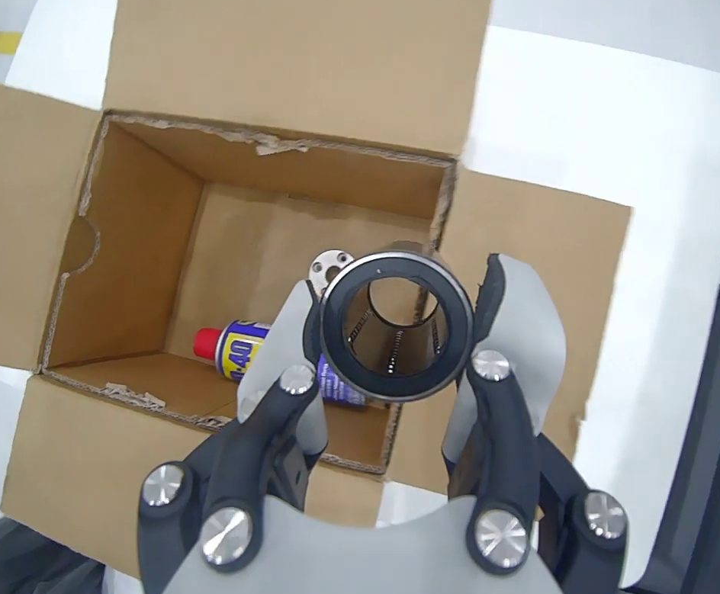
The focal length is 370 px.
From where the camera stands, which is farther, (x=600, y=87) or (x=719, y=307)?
(x=719, y=307)

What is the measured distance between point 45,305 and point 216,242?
17.9cm

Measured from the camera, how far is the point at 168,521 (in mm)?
71

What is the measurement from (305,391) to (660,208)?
0.465 meters

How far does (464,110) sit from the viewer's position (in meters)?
0.248

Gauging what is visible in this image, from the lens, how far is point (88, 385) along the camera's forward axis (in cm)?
29.6

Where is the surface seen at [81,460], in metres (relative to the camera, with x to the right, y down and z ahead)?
(-0.214, 0.126, 0.283)

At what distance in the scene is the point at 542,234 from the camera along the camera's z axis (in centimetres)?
24.3

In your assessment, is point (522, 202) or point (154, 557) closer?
point (154, 557)

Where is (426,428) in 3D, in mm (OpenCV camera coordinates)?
(45, 92, 252)

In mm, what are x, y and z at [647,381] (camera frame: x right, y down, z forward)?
(311, 93, 368)

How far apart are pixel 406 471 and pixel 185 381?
0.227m

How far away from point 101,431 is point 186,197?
0.852 feet

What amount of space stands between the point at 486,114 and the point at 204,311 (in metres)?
0.407

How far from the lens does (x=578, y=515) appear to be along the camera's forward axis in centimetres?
6.8

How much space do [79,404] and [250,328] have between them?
0.484 feet

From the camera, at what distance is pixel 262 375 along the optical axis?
0.096 m

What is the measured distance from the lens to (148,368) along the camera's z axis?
0.369 meters

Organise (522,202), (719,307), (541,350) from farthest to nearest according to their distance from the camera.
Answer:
(719,307) → (522,202) → (541,350)

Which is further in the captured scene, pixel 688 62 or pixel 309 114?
pixel 688 62

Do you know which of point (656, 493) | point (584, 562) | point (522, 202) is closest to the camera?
point (584, 562)

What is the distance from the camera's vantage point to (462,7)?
0.789 ft

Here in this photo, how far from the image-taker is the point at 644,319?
1.216 feet
